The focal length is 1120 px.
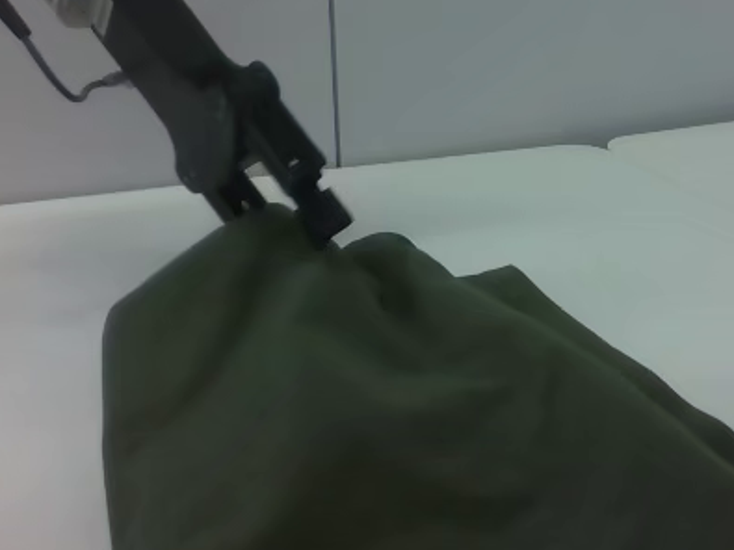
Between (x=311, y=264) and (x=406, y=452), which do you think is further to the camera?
(x=311, y=264)

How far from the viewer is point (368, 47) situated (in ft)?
2.681

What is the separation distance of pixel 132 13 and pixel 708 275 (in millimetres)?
333

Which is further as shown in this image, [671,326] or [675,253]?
[675,253]

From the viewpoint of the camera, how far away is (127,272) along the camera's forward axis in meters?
0.651

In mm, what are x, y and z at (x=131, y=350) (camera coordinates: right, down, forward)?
(-104, 33, 514)

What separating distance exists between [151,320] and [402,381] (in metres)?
0.124

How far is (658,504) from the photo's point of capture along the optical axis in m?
0.400

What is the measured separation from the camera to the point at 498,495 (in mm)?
410

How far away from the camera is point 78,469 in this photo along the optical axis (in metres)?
0.459

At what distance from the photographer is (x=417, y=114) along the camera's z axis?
0.848 meters

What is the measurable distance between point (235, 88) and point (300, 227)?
8.4cm

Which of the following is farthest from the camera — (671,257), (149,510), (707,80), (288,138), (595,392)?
(707,80)

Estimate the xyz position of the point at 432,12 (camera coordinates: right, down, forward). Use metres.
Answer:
(0.048, -0.194, 0.822)

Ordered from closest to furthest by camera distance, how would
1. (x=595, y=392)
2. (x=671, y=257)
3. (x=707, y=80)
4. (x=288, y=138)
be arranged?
(x=595, y=392), (x=288, y=138), (x=671, y=257), (x=707, y=80)

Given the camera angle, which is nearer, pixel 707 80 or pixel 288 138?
pixel 288 138

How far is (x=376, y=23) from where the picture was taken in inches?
32.00

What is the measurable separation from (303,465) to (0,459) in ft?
0.421

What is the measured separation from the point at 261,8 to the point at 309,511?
467mm

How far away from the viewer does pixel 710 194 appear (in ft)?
2.448

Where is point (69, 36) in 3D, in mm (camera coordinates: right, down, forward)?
(-193, -157, 751)

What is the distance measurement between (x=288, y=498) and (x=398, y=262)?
0.657 feet

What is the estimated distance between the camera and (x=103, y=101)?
774mm
